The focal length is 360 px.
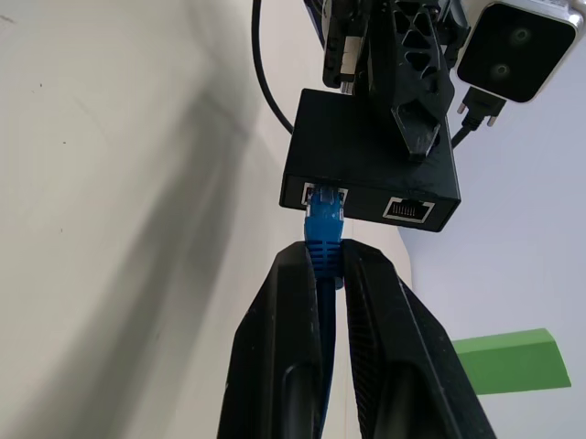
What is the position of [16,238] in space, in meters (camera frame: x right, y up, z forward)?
(-0.082, -0.006, 0.107)

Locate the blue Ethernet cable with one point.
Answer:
(323,219)

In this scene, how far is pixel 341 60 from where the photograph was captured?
0.156 meters

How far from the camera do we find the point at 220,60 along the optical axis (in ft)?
0.832

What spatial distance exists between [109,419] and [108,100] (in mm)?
126

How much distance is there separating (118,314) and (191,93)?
137 mm

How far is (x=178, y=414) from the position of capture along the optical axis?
0.144 m

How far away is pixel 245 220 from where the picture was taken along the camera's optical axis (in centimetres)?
23.4

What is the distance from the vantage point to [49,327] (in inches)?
4.31

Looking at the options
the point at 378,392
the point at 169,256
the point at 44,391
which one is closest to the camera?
the point at 378,392

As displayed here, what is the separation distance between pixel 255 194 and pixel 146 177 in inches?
3.97

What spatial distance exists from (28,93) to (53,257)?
0.058 metres

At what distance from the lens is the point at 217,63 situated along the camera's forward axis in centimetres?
24.9

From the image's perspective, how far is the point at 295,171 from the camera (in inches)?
4.25

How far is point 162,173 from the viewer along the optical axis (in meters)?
0.174

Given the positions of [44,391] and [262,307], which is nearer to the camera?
[262,307]

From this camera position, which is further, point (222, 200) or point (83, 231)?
point (222, 200)

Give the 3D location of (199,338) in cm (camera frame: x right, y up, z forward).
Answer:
(-4.1, -5.5, 16.7)
